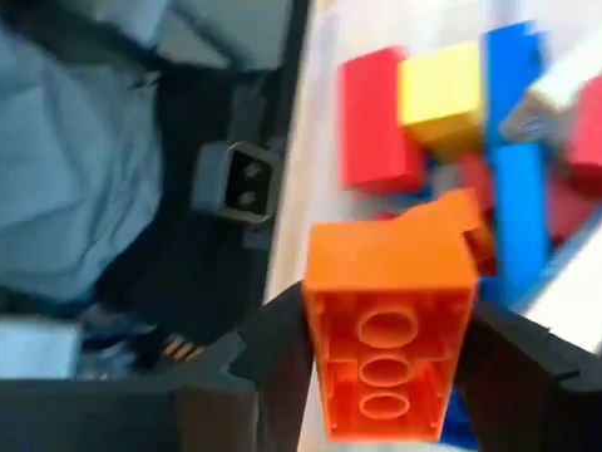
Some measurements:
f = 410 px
Measured from the camera, the orange block at (x=390, y=313) is 7.8 centimeters away.
The distance from the camera to the point at (x=238, y=145) comes out to 25.1 centimeters.
From where the picture was taken, the point at (x=383, y=240) is about 8.3 centimeters away.
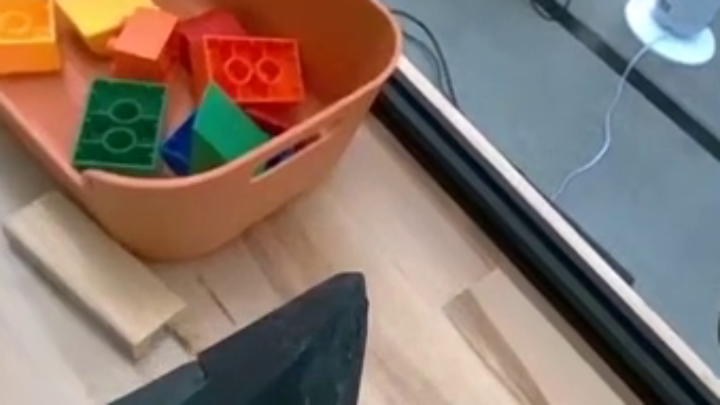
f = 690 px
Measured from the camera, the point at (x=385, y=308) is 31.7 centimeters away.
The distance from the camera to the orange bowl at (x=115, y=37) comes out to 35.2 centimeters.
From where the picture was taken, the point at (x=474, y=77) is about 167.0 centimeters away.
